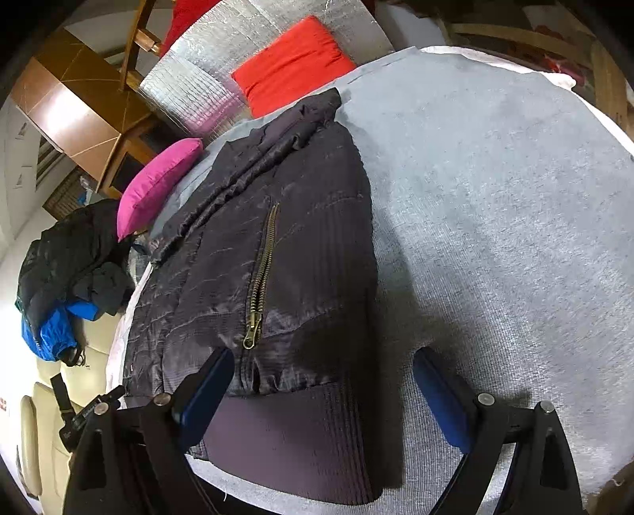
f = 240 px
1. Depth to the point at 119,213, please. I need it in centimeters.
About 55.9 centimeters.
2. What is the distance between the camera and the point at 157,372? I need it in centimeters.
The camera is 22.7 centimeters from the point at 157,372.
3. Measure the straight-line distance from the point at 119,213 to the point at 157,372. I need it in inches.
Approximately 25.3 inches.
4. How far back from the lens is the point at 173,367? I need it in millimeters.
The camera is 202 millimeters from the point at 173,367.
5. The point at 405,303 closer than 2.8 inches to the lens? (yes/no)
No
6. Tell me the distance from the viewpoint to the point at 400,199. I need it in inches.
6.6 inches.
